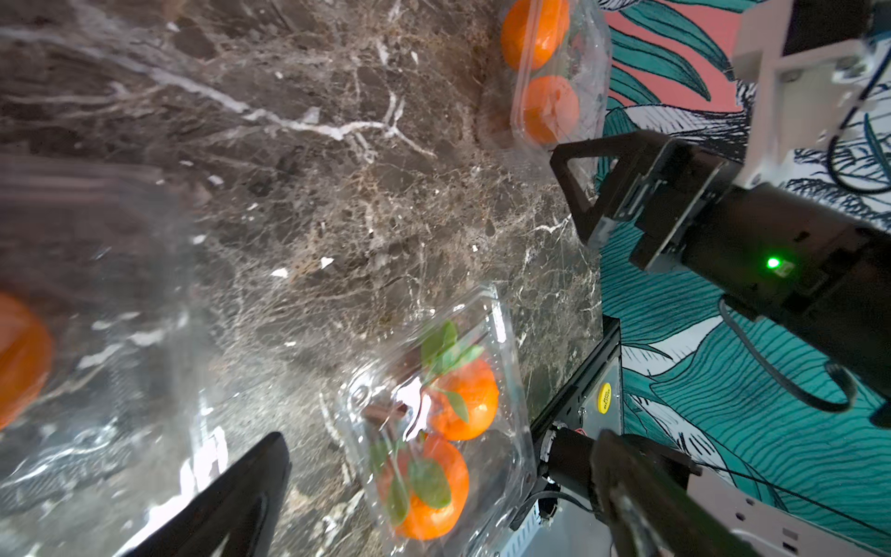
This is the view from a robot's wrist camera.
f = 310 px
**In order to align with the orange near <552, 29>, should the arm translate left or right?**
From what I can see, right.

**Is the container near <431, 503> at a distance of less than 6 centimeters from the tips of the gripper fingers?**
nope

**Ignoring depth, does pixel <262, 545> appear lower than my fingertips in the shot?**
Yep.

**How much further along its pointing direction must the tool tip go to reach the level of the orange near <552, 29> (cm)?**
Roughly 26.2 centimeters.

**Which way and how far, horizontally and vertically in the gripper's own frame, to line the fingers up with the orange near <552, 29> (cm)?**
It's 9.9 centimeters to the right and 13.9 centimeters up.

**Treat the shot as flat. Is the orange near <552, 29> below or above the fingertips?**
In the shot, the orange near <552, 29> is above the fingertips.

